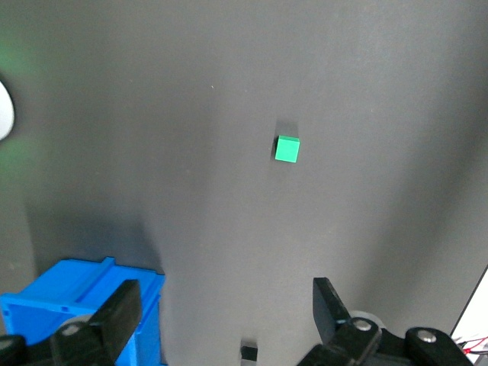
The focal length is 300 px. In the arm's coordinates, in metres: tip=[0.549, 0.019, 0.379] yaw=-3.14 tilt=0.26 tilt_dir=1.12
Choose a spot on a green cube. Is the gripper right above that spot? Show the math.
Green cube: pixel (287, 149)
Where the gripper would land: (265, 153)
Offset right in the image ≈ 0.037 m
Offset up in the image ≈ 0.015 m
Image right, in the arm's axes = (cos(yaw), sin(yaw)) = (cos(-3.14), sin(-3.14)) = (-1.000, -0.002)
Image up, in the arm's axes = (-sin(yaw), cos(yaw)) = (0.002, -1.000)
Move = offset right · image right + offset up · image up = 0.037 · (-1.000, -0.002) + 0.015 · (0.002, -1.000) = (-0.037, -0.015) m
Target = tip + move = (0.549, 0.019) + (-0.037, -0.015) = (0.512, 0.004) m
Length of the move = √((-0.037)² + (-0.015)²) = 0.040 m
Lined up (within 0.02 m)? 0.040 ≥ 0.02, so no
